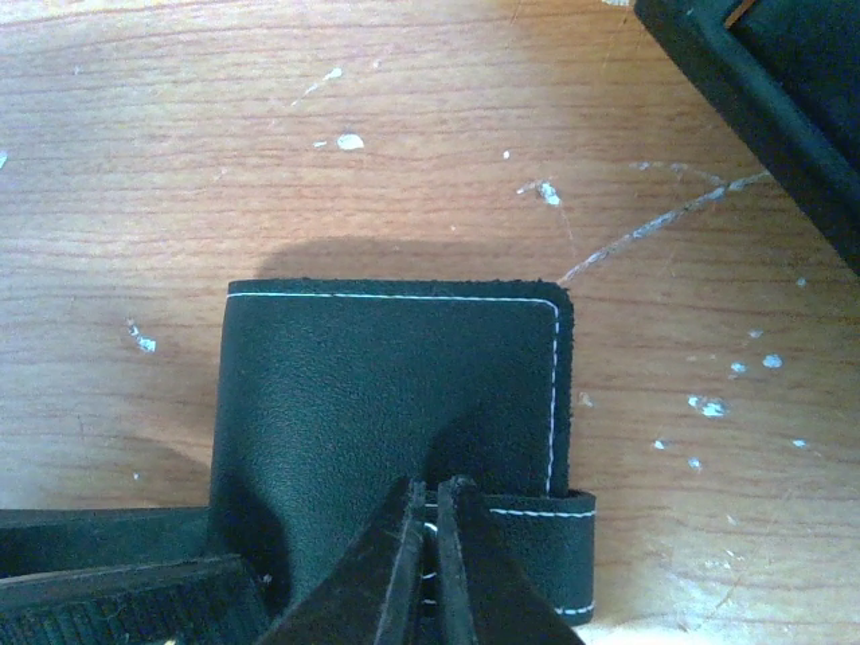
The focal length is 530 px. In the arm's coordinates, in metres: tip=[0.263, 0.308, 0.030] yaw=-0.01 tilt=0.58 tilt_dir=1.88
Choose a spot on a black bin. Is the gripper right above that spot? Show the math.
Black bin: at (781, 94)
Spot straight below the gripper: (457, 473)
Gap right in the image ≈ 0.055 m
Gap up in the image ≈ 0.065 m
Image right, in the arm's axes = (cos(yaw), sin(yaw)) = (cos(-0.01), sin(-0.01)) = (1.000, -0.010)
Image up, in the arm's axes = (-sin(yaw), cos(yaw)) = (0.010, 1.000)
Move = gap right × image right + gap up × image up = 0.055 × (1.000, -0.010) + 0.065 × (0.010, 1.000) = (0.056, 0.064) m
Goal = tip + move = (0.263, 0.308) + (0.056, 0.064) = (0.319, 0.372) m
Length of the move = √(0.056² + 0.064²) = 0.085 m
Lined up (within 0.02 m)? 0.085 ≥ 0.02, so no
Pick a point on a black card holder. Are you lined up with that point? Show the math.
Black card holder: at (383, 390)
Spot straight below the gripper: (457, 473)
Gap right in the image ≈ -0.011 m
Gap up in the image ≈ 0.020 m
Image right, in the arm's axes = (cos(yaw), sin(yaw)) = (cos(-0.01), sin(-0.01)) = (1.000, -0.010)
Image up, in the arm's axes = (-sin(yaw), cos(yaw)) = (0.010, 1.000)
Move = gap right × image right + gap up × image up = -0.011 × (1.000, -0.010) + 0.020 × (0.010, 1.000) = (-0.011, 0.020) m
Goal = tip + move = (0.263, 0.308) + (-0.011, 0.020) = (0.252, 0.328) m
Length of the move = √((-0.011)² + 0.020²) = 0.023 m
Lined up (within 0.02 m)? 0.023 ≥ 0.02, so no
